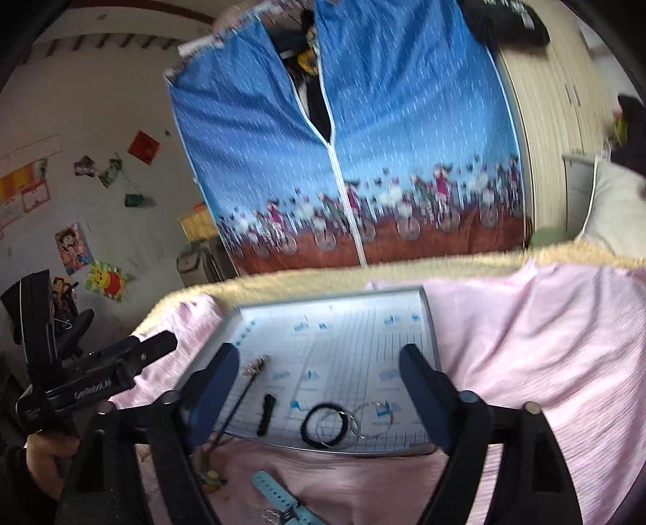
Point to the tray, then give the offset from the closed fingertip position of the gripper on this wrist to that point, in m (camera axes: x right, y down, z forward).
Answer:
(428,315), offset (0.142, 0.008, 0.173)

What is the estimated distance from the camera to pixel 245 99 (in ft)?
2.80

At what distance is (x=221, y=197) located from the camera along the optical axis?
1162 millimetres

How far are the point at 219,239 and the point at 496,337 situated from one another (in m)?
1.46

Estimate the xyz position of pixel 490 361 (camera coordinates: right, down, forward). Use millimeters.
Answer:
(193, 90, 221)

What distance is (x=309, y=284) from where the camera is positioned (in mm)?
543

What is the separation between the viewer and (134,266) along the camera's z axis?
1765 millimetres

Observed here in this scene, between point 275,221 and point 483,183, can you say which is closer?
point 483,183

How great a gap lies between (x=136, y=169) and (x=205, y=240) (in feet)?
4.52

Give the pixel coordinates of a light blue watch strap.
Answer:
[278,498]

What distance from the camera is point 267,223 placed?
3.740ft

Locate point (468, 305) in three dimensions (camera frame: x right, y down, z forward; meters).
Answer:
(0.214, 0.034, 0.310)

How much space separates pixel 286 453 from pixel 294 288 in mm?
375

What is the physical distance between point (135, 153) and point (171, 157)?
464 mm

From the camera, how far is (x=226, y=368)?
0.10 meters

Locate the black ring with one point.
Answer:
(326, 425)

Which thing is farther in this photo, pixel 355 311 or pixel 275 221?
pixel 275 221

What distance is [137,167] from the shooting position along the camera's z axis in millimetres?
1747

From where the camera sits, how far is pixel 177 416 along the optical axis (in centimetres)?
6.5

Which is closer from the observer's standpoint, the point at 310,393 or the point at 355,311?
the point at 310,393
